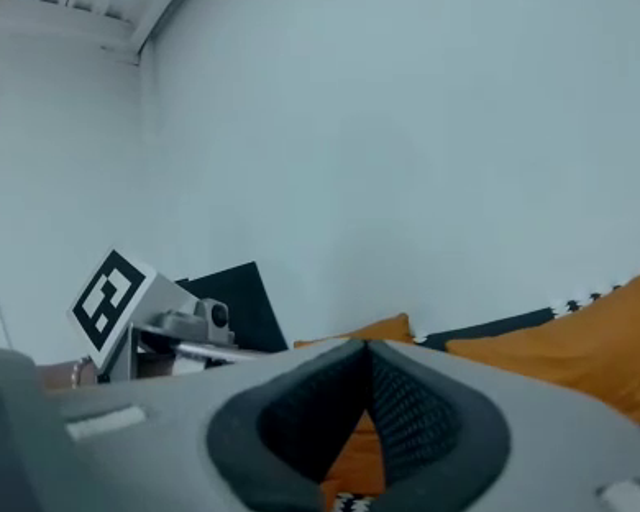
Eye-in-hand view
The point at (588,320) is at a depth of 33.0 cm.
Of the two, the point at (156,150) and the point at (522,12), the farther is the point at (156,150).
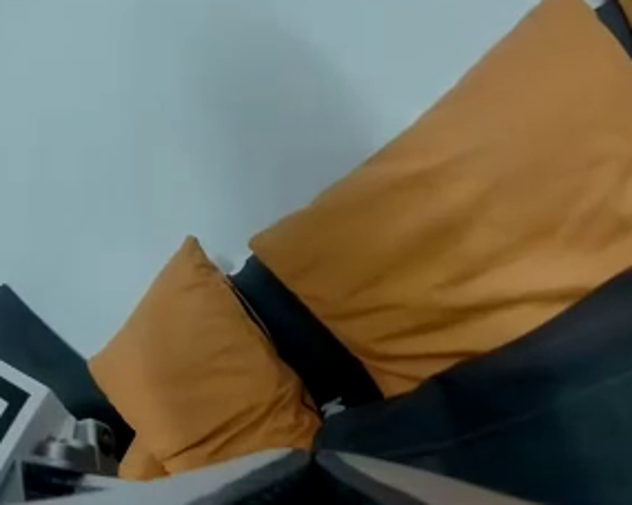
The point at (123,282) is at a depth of 66.0 cm.
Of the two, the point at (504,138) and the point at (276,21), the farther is the point at (276,21).
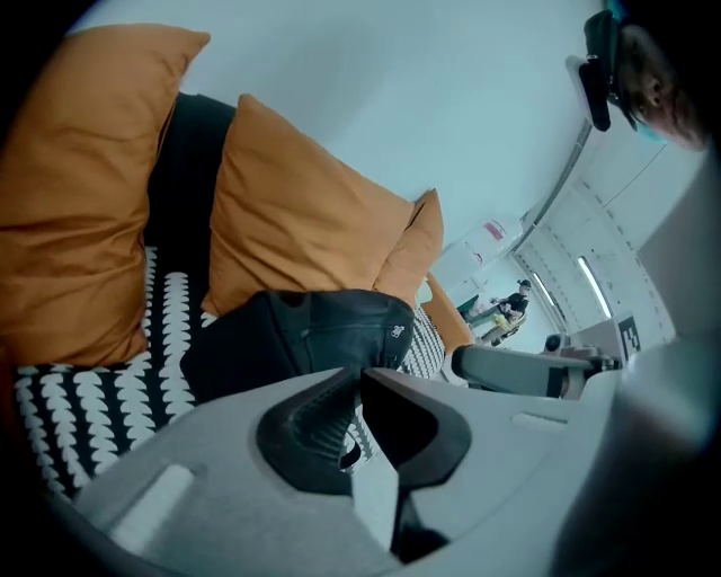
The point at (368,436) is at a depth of 31.1 cm.
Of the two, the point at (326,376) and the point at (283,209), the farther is the point at (283,209).
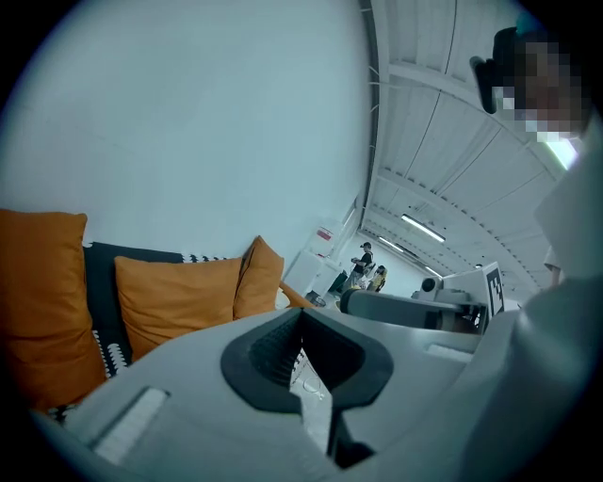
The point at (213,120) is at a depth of 36.2 cm.
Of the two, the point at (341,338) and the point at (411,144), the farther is the point at (411,144).
